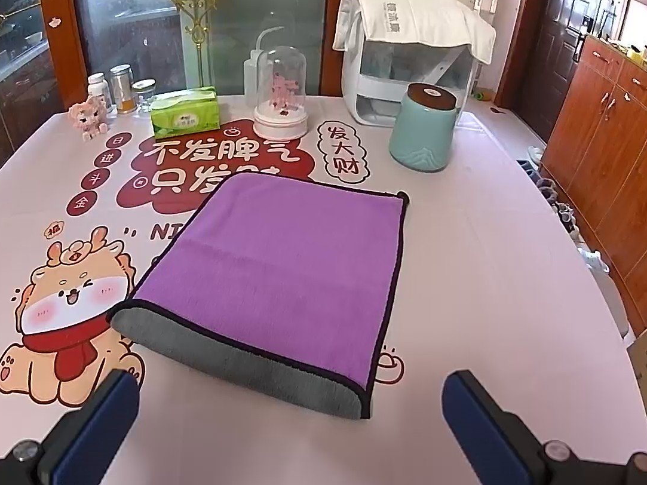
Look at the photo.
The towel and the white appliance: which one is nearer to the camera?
Comparing the towel with the white appliance, the nearer to the camera is the towel.

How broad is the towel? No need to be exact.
The towel is approximately 298 millimetres in width.

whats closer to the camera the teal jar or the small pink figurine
Between the teal jar and the small pink figurine, the lens is nearest to the teal jar.

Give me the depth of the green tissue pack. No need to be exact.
The green tissue pack lies at roughly 631 millimetres from the camera.

